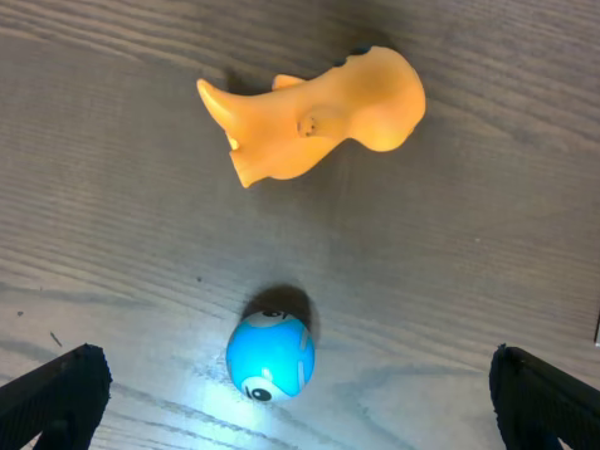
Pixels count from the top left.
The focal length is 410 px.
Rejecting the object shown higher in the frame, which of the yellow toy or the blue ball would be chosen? the blue ball
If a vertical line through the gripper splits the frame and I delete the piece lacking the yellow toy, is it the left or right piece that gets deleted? left
